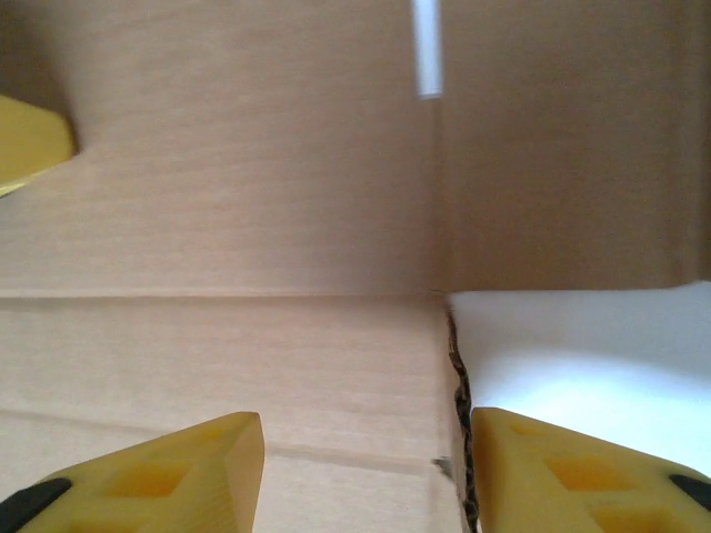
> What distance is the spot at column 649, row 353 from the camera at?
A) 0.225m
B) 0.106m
B)
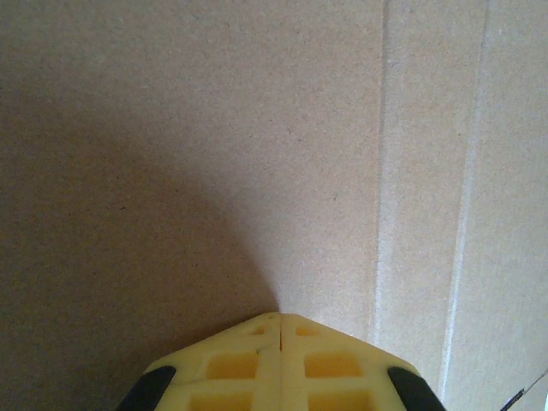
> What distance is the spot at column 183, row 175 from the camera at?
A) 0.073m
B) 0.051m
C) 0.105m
A)
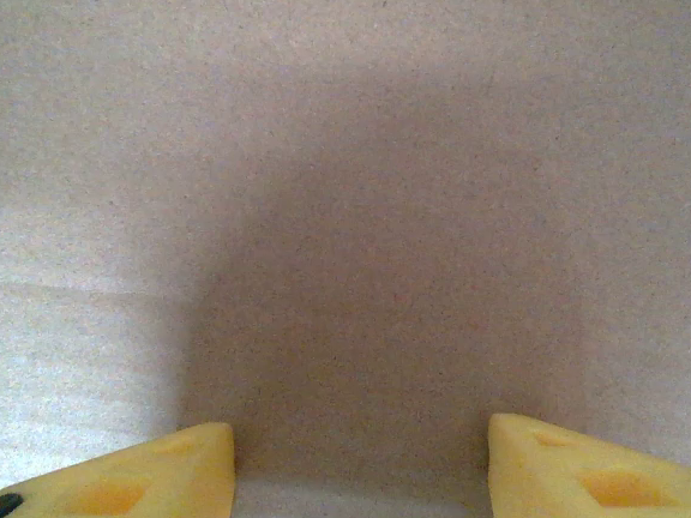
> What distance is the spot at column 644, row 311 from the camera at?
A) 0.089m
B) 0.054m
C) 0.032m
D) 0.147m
A)
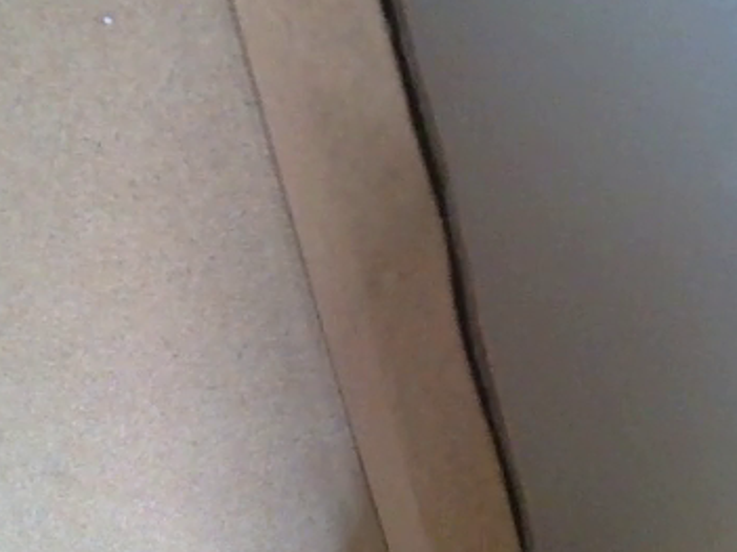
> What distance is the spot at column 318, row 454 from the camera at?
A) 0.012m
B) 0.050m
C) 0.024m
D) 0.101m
D)
